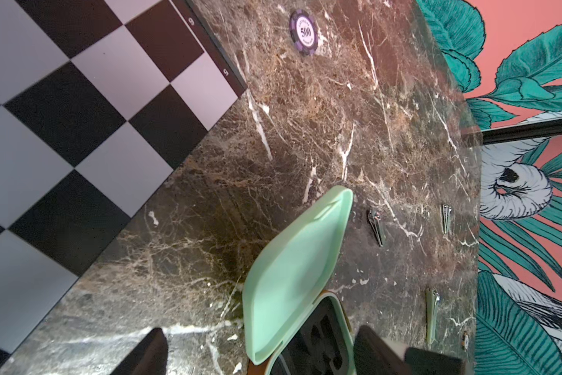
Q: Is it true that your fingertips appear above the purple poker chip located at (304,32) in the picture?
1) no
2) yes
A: 1
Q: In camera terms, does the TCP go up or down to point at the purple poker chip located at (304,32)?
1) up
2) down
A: 1
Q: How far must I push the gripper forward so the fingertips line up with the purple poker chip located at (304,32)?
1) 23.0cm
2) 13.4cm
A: 1
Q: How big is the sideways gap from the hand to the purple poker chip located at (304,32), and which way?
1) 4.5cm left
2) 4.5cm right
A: 2
